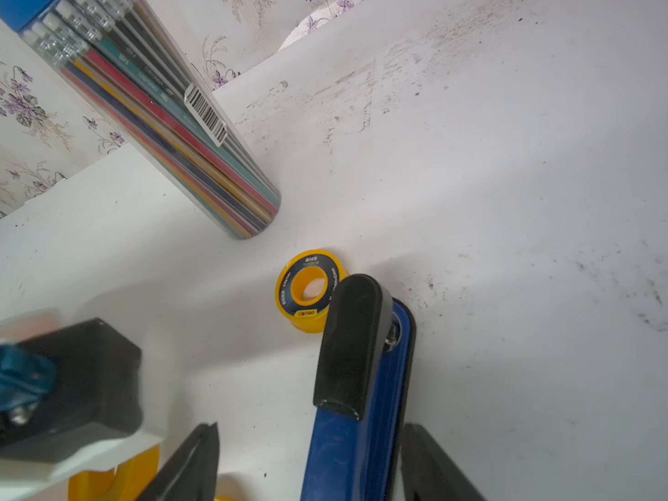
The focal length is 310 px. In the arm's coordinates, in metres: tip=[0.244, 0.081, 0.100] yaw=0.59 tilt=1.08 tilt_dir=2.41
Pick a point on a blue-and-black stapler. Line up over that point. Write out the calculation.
Blue-and-black stapler: pixel (360, 421)
Spot straight below the gripper: (353, 450)
Error right in the image ≈ 0.004 m
Error up in the image ≈ 0.010 m
Image right, in the arm's axes = (cos(yaw), sin(yaw)) = (cos(0.59), sin(0.59)) = (0.831, 0.556)
Image up, in the arm's axes = (-sin(yaw), cos(yaw)) = (-0.556, 0.831)
Move = error right × image right + error up × image up = 0.004 × (0.831, 0.556) + 0.010 × (-0.556, 0.831) = (-0.002, 0.011) m
New position = tip + move = (0.244, 0.081) + (-0.002, 0.011) = (0.242, 0.092) m
Distance to move = √((-0.002)² + 0.011²) = 0.011 m
Lined up to begin with (within 0.02 m)? 0.011 < 0.02, so yes
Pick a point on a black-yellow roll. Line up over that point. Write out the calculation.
Black-yellow roll: pixel (307, 288)
Spot straight below the gripper: (353, 450)
Error right in the image ≈ -0.039 m
Error up in the image ≈ 0.100 m
Image right, in the arm's axes = (cos(yaw), sin(yaw)) = (cos(0.59), sin(0.59)) = (0.831, 0.556)
Image up, in the arm's axes = (-sin(yaw), cos(yaw)) = (-0.556, 0.831)
Move = error right × image right + error up × image up = -0.039 × (0.831, 0.556) + 0.100 × (-0.556, 0.831) = (-0.088, 0.061) m
New position = tip + move = (0.244, 0.081) + (-0.088, 0.061) = (0.156, 0.142) m
Distance to move = √((-0.088)² + 0.061²) = 0.107 m
Lined up to begin with (within 0.02 m)? 0.107 ≥ 0.02, so no
